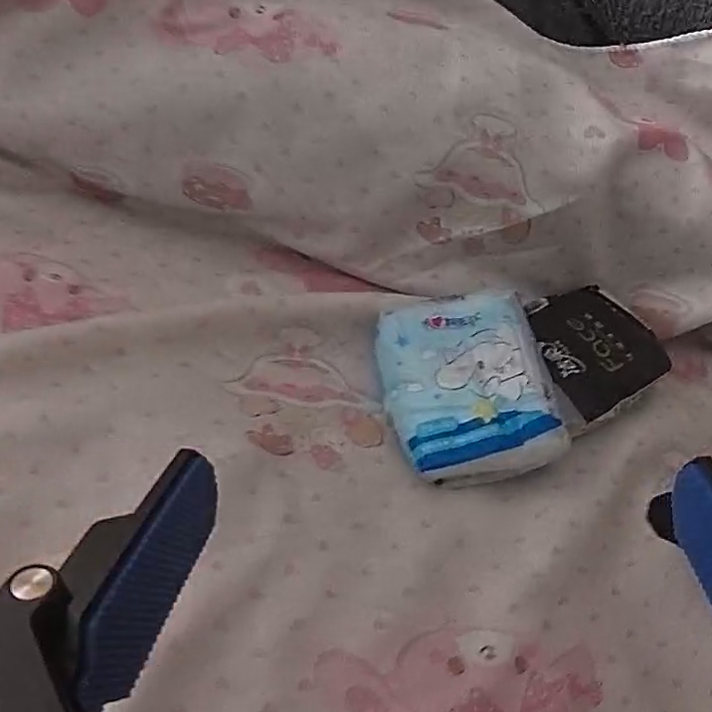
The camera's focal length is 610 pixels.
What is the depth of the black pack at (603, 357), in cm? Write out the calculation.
Real size ≈ 5.7 cm
Endpoints: (556, 295), (634, 398)
Size in the image = √((634 − 556)² + (398 − 295)²) = 129 px
Depth = focal length × real size ÷ size in the image = 610 × 5.7 ÷ 129 = 27.0 cm
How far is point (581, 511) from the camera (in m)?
0.20
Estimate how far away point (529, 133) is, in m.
0.25
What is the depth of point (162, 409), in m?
0.17
